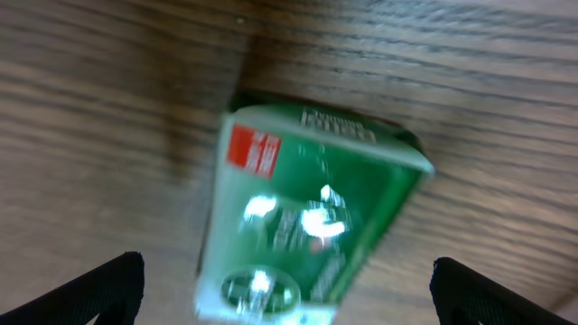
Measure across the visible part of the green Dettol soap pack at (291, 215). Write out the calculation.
True size ≈ 4.9 cm
Opposite edges: (212, 203), (385, 230)
Size in the image = √((385 − 212)² + (230 − 203)²) = 175 px
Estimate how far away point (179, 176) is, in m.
0.11
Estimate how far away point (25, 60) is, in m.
0.09
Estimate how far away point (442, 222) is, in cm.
11.3
